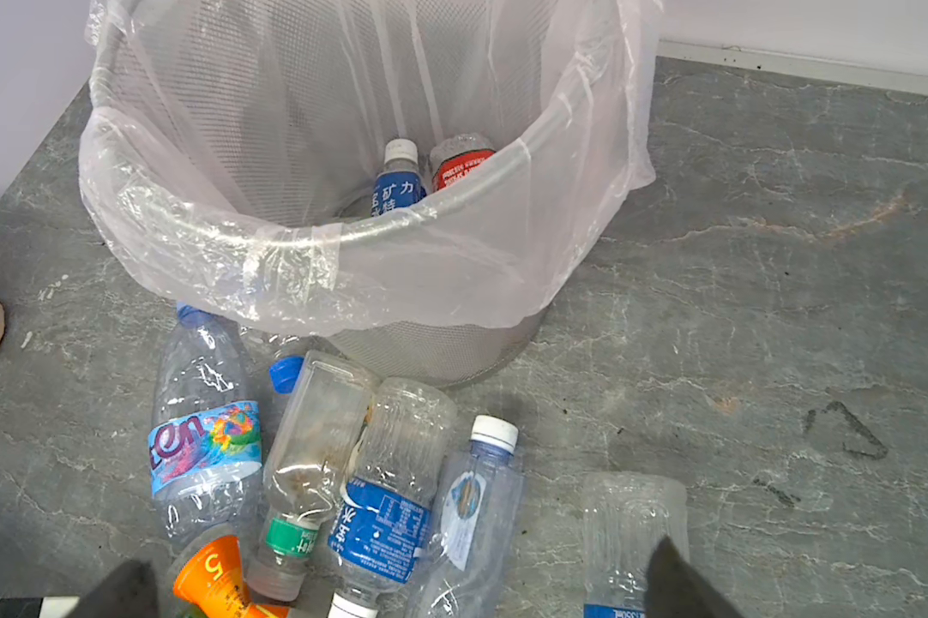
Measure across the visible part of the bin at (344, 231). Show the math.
Physical size ≈ 26.8 cm
Edges: (91, 76), (646, 124)
Apparent size = √((646 − 91)² + (124 − 76)²) = 557 px
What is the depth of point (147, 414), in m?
0.528
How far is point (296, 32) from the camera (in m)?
0.405
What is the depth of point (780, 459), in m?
0.402
